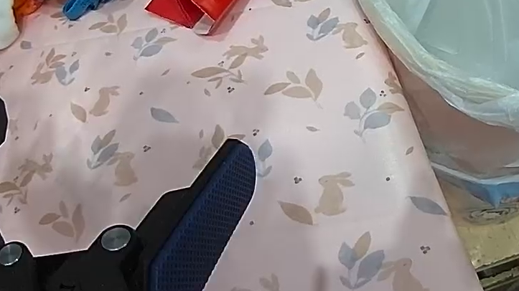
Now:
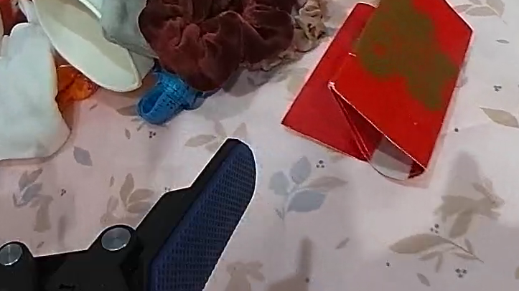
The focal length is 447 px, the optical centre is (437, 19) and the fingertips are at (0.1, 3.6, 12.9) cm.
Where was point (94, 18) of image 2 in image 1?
out of view
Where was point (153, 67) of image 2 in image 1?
out of view
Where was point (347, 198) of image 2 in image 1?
[173, 47]
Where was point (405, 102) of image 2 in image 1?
out of view
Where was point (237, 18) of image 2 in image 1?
out of view
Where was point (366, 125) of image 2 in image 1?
[189, 2]
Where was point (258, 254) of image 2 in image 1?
[118, 81]
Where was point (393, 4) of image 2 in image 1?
out of view
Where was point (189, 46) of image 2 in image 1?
out of view
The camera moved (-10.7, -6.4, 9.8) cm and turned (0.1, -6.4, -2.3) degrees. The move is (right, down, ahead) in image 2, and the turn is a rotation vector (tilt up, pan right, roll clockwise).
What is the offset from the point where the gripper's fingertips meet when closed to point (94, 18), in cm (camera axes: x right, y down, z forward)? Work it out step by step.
Match in image 1: out of view, so can't triangulate
Depth ≈ 16.4 cm
Right of the camera ≈ -16.2 cm
Down from the camera ≈ 0.0 cm
Offset = (right, down, depth) − fingertips = (-16.2, 0.0, 16.4) − (0.1, 3.6, 12.9) = (-16.3, -3.6, 3.5) cm
Between the fingers? no
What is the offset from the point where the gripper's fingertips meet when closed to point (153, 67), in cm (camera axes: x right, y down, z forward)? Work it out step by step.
Match in image 1: out of view, so can't triangulate
Depth ≈ 19.2 cm
Right of the camera ≈ -14.4 cm
Down from the camera ≈ 2.4 cm
Offset = (right, down, depth) − fingertips = (-14.4, 2.4, 19.2) − (0.1, 3.6, 12.9) = (-14.5, -1.2, 6.3) cm
Between the fingers? no
